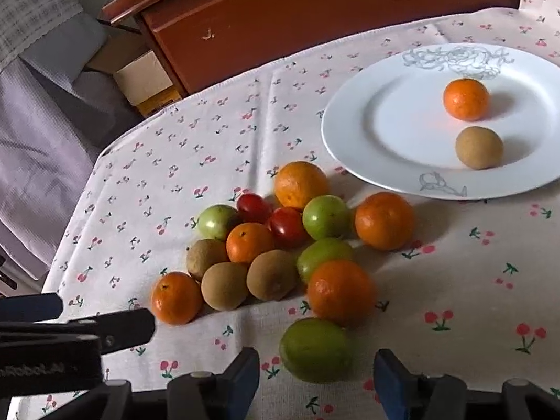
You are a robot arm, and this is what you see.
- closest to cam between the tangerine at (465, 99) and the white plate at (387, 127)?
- the tangerine
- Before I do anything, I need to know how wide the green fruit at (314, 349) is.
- about 3.2 centimetres
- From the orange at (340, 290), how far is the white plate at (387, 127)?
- about 15.5 centimetres
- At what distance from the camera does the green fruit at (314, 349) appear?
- about 15.9 centimetres
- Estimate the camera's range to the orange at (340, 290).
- about 17.6 centimetres
